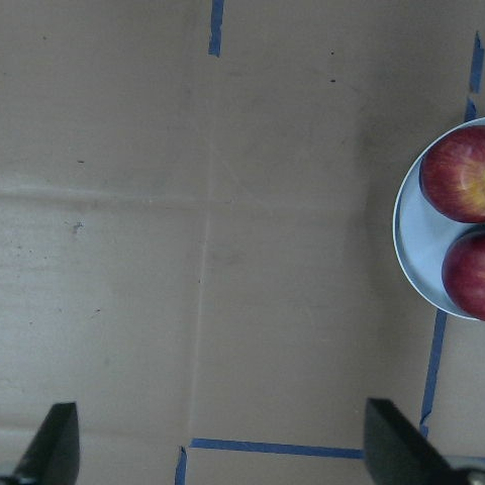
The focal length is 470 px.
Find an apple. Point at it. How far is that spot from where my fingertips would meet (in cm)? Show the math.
Where the fingertips would meet: at (218, 413), depth ≈ 16.0 cm
Apple: at (463, 167), depth ≈ 36.1 cm
Ahead = object depth − fingertip depth = 36.1 − 16.0 = 20.1 cm
Right of the fingertips ≈ 20.4 cm
Down from the fingertips ≈ -11.7 cm
Total distance = √(ahead² + right² + down²) = √(20.1² + 20.4² + (-11.7)²) = 30.9 cm
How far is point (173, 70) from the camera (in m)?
0.418
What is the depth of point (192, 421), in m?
0.463
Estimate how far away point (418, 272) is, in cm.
43.2
